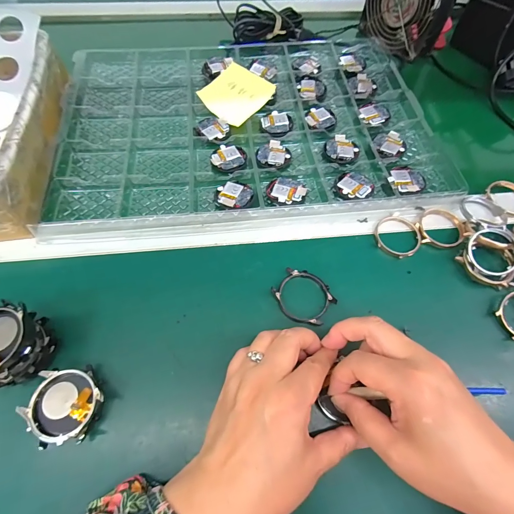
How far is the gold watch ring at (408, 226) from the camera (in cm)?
30.7
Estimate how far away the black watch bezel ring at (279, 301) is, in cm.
27.5
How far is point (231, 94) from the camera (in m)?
0.376
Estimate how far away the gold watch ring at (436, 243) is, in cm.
31.1
